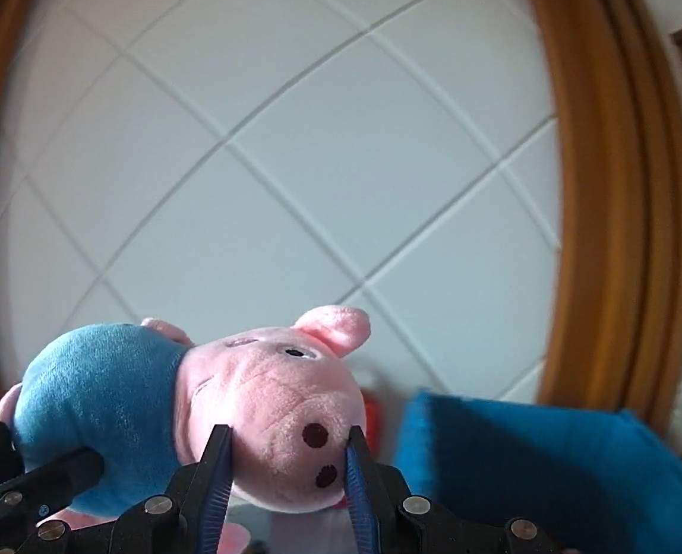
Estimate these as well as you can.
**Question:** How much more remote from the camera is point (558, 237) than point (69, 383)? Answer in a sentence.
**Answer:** The range offset of point (558, 237) beyond point (69, 383) is 651mm.

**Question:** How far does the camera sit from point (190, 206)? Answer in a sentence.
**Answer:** Along the camera's viewing axis, point (190, 206) is 723mm out.

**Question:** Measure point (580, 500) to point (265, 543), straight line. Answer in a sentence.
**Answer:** Between point (580, 500) and point (265, 543), the distance is 558mm.

